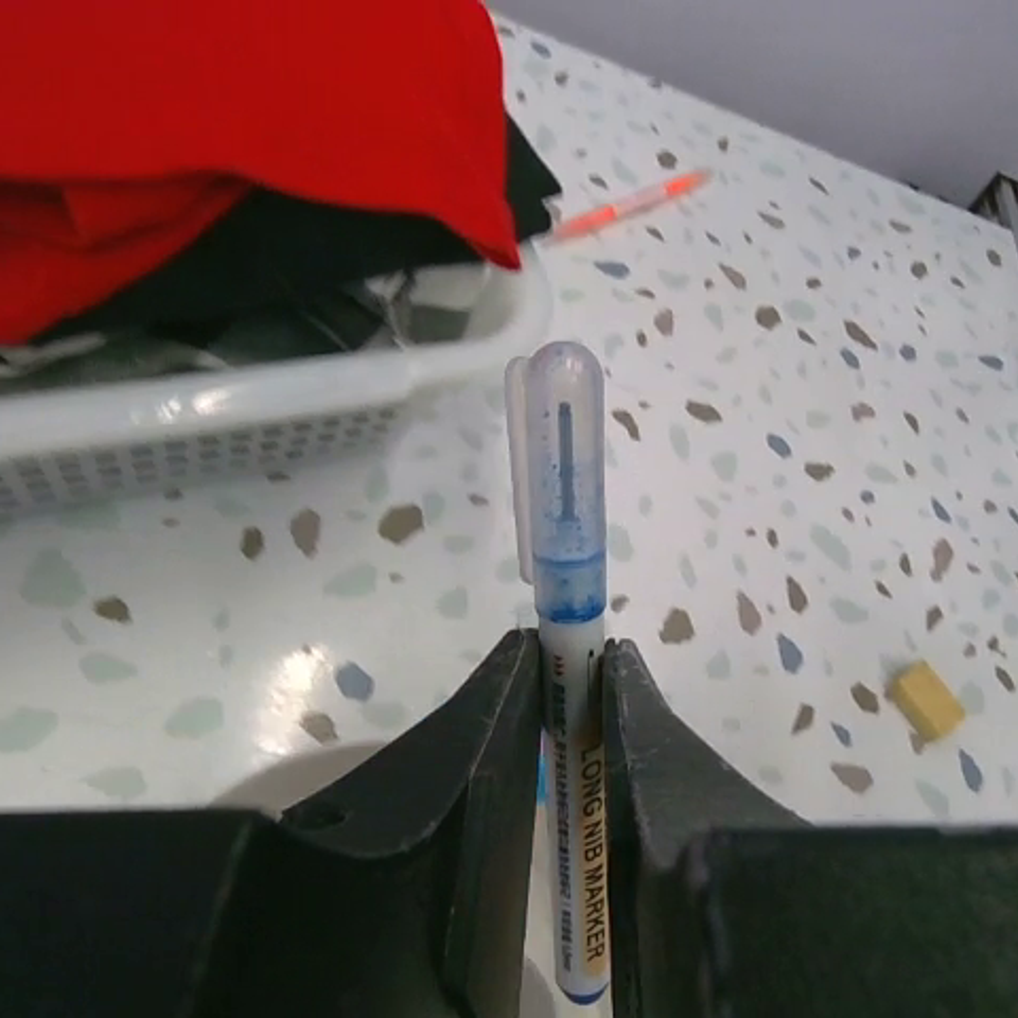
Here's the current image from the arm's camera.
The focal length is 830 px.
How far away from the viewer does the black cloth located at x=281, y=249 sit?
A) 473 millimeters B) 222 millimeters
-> B
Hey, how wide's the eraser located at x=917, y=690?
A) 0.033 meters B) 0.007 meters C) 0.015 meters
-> A
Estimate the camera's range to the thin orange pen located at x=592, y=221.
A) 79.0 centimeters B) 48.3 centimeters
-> B
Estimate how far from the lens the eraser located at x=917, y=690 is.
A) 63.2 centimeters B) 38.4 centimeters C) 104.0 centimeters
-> B
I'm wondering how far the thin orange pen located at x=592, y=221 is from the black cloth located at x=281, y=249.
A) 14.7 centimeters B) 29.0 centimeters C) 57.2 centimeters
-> B
